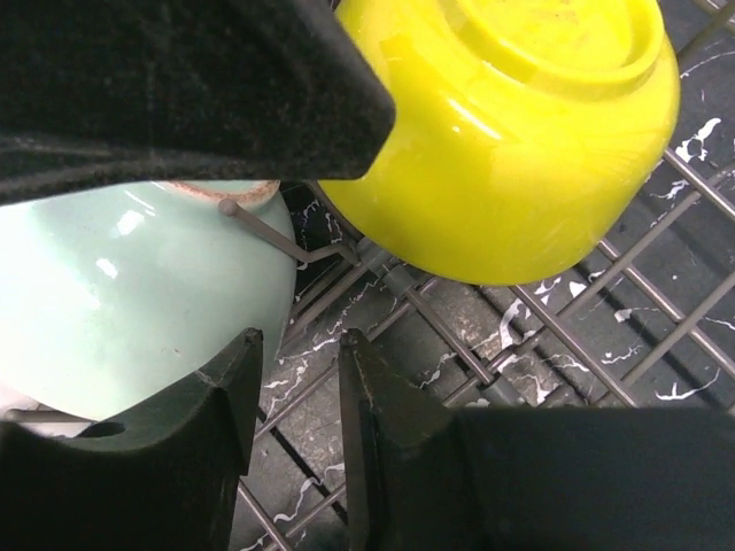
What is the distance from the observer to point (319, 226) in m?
0.24

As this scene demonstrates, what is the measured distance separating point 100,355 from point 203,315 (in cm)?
2.9

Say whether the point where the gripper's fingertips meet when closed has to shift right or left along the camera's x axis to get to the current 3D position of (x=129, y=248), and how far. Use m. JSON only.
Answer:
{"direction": "left", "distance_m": 0.040}

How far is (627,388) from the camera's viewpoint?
0.22 metres

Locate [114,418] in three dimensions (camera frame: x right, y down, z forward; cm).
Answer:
(-4.1, 2.3, 7.7)

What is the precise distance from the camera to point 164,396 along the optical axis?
0.09 m

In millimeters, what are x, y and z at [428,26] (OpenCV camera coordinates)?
(14, -56, 114)

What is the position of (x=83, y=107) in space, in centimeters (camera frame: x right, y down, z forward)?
(-2.7, -1.6, 4.5)

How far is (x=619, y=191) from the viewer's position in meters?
0.13

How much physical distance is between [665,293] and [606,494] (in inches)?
8.78

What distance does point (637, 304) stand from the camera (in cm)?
22.5

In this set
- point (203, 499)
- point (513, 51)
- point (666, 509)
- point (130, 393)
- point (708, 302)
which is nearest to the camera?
point (666, 509)

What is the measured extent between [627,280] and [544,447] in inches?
8.57

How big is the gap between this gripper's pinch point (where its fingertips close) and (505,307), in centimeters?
11.8

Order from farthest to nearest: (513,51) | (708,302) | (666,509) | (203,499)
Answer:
1. (708,302)
2. (513,51)
3. (203,499)
4. (666,509)

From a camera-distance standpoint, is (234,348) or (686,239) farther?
(686,239)

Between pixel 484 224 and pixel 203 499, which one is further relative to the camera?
pixel 484 224

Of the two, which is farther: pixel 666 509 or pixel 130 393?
pixel 130 393

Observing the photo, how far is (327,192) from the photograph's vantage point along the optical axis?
5.58 inches

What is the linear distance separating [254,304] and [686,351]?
18.6cm

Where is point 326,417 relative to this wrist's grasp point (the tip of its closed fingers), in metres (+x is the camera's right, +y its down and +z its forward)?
(0.001, 0.049, 0.090)

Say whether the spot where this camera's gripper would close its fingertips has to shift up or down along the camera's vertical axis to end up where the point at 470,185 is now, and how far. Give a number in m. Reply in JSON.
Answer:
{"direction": "up", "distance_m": 0.040}

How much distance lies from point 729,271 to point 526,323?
0.277ft

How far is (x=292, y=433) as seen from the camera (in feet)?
0.78

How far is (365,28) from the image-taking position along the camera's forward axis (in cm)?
12.0

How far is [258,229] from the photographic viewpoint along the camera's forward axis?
0.14 metres
